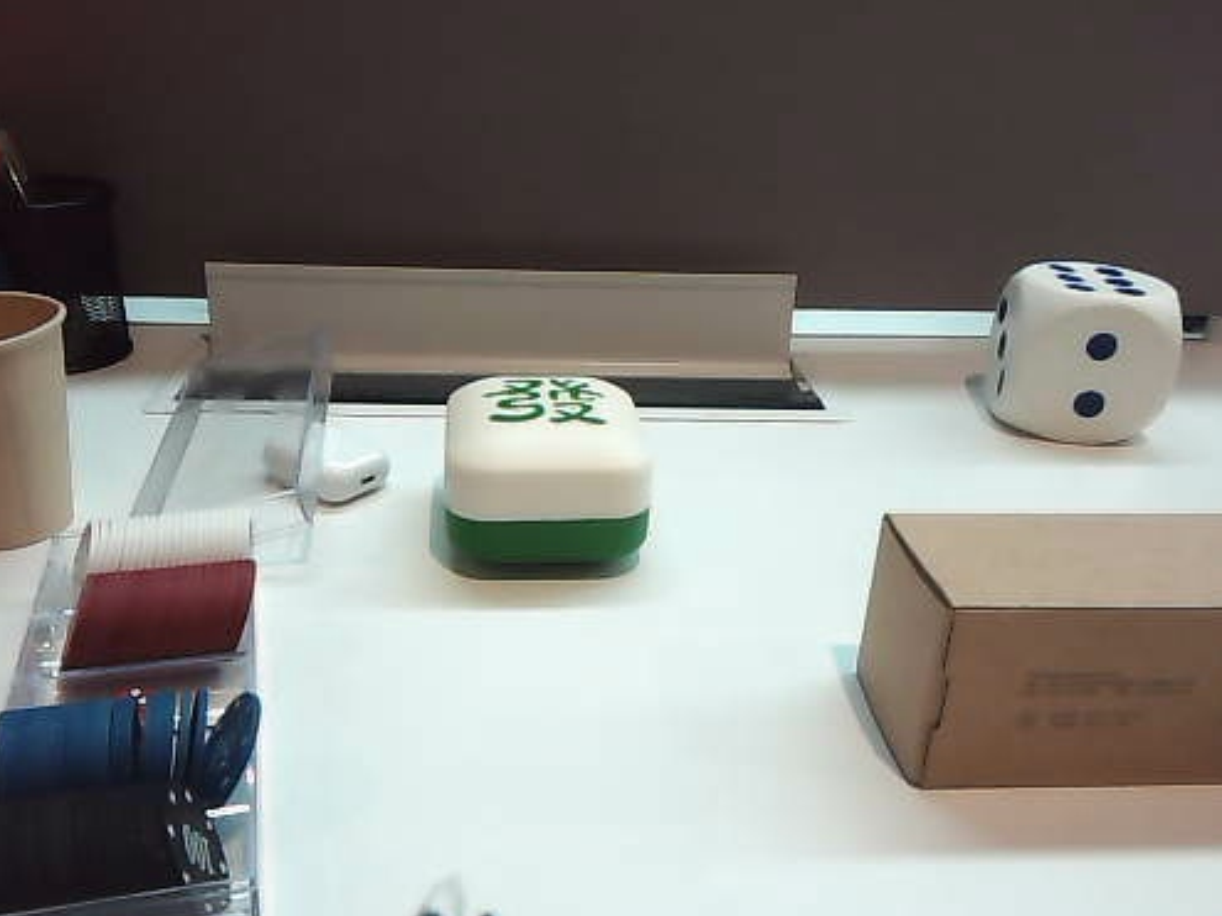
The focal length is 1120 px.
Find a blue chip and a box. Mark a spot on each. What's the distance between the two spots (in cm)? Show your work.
Blue chip: at (230, 744), depth: about 31.6 cm
Box: at (1043, 650), depth: about 34.0 cm
Gap in the image plane: about 24.0 cm
Depth gap = 34.0 - 31.6 = 2.4 cm
Straight-line distance = sqrt(gap in the image plane^2 + depth gap^2) = sqrt(24.0^2 + 2.4^2) = 24.1 cm
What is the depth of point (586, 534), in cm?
45.9
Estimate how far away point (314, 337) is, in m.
0.704
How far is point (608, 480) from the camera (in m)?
0.449
